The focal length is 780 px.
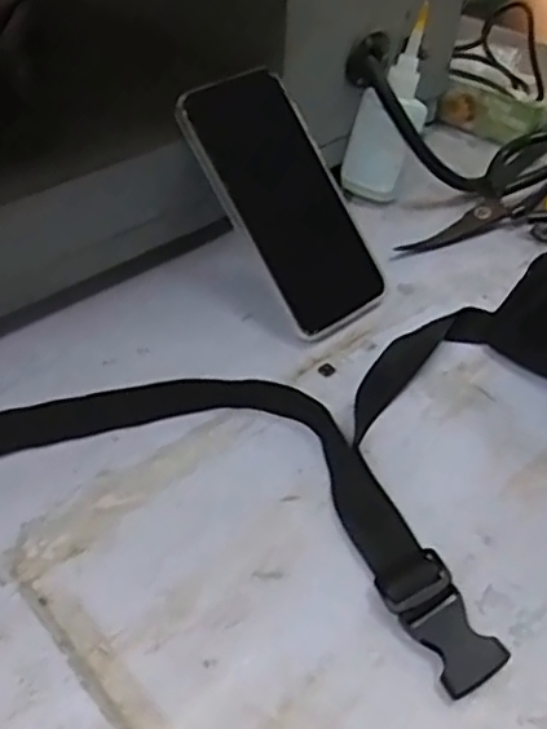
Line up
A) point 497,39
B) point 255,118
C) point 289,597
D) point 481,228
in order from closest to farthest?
1. point 289,597
2. point 255,118
3. point 481,228
4. point 497,39

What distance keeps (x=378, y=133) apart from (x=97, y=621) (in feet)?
1.270

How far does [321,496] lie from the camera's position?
1.301 feet

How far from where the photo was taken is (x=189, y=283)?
50.2cm

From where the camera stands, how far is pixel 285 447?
42.0 centimetres

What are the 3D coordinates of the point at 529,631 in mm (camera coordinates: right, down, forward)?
(114, 118, 351)

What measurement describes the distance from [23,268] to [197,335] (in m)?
0.108

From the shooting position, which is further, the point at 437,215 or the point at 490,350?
the point at 437,215

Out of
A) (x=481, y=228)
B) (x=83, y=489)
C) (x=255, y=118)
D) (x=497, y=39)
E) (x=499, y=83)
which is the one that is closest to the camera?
(x=83, y=489)

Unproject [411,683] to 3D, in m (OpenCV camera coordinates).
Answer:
(0.058, 0.132, 0.333)

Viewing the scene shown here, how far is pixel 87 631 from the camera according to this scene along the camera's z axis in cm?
34.7

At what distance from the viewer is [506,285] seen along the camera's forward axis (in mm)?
528

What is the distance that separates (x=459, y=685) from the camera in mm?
329

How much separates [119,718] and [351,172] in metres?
0.406

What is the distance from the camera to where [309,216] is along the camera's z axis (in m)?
0.484

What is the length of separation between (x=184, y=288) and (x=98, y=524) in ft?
0.563

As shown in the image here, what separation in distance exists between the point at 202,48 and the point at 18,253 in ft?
0.908

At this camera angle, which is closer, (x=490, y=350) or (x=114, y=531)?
(x=114, y=531)

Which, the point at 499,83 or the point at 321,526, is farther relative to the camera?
the point at 499,83

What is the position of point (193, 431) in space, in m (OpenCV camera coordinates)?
(-0.043, 0.035, 0.422)

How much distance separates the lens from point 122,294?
493mm

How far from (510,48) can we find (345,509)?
569mm

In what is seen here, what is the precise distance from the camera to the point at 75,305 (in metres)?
0.485
